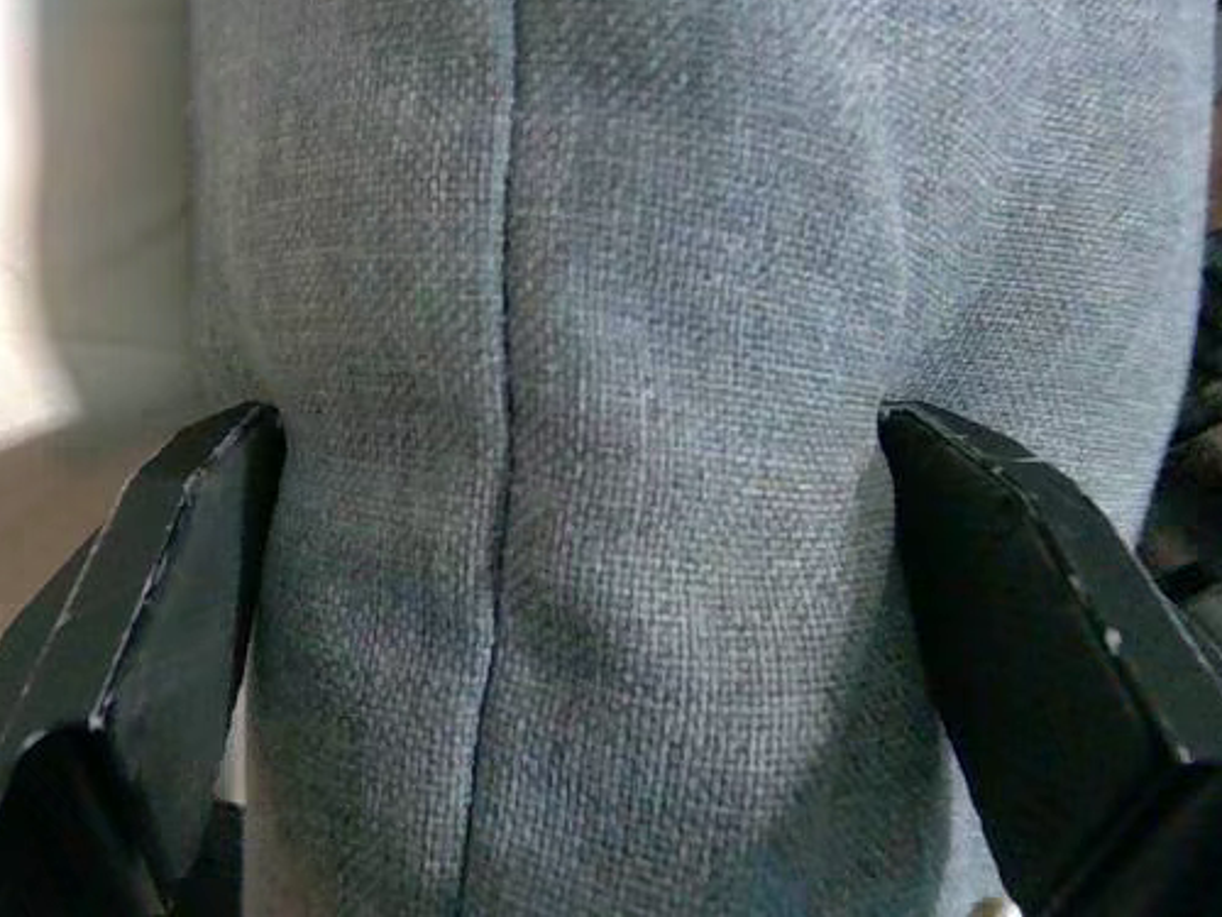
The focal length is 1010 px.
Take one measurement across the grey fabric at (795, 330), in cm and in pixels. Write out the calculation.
Actual span ≈ 12.0 cm
Opposite edges: (201, 330), (1189, 330)
Span in pixels = 1189 - 201 = 988 px
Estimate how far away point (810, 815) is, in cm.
8.4
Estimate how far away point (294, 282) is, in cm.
9.1
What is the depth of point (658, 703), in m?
0.080
